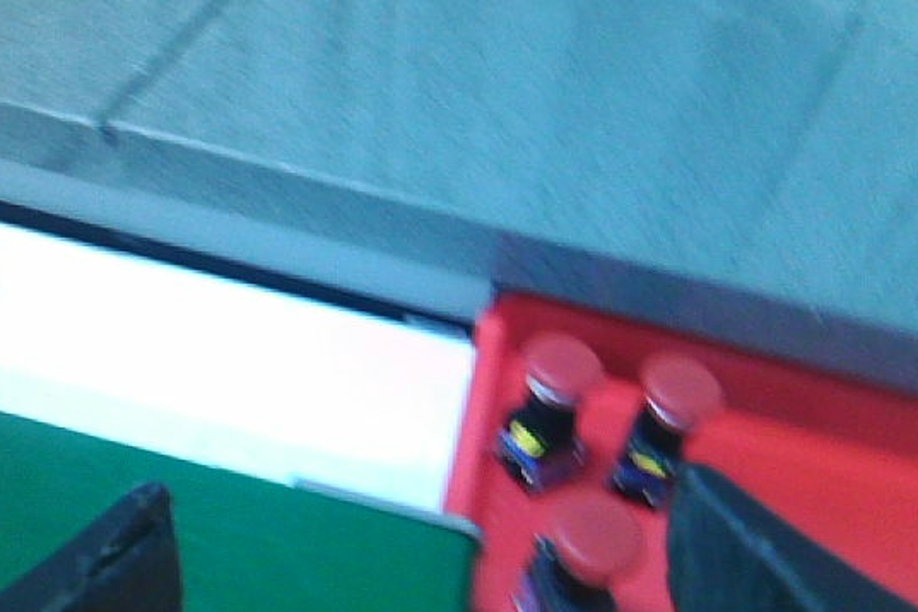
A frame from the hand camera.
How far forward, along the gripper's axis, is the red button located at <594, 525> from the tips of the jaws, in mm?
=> 186 millimetres
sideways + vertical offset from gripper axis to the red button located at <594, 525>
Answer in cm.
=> 6.6 centimetres to the right / 12.7 centimetres down
